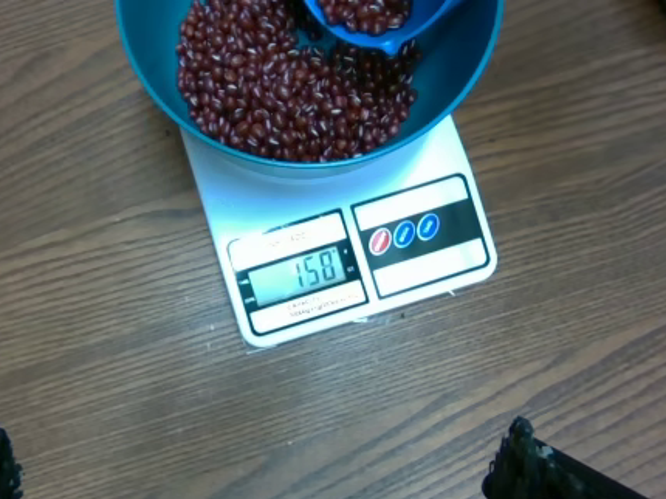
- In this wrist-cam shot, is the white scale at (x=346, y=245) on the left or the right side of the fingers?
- Right
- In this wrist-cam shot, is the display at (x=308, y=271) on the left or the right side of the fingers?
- Right
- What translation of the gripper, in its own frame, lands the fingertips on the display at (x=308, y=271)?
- 2.6 centimeters right, 4.8 centimeters down and 18.6 centimeters forward
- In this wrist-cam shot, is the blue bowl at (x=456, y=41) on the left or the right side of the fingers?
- Right
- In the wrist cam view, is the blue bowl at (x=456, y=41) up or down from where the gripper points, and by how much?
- 7.0 centimeters up
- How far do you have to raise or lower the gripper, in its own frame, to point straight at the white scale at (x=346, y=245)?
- 3.5 centimeters down
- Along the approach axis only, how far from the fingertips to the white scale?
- 19.3 centimeters
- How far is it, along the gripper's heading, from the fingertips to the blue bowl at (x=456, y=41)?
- 19.0 centimeters
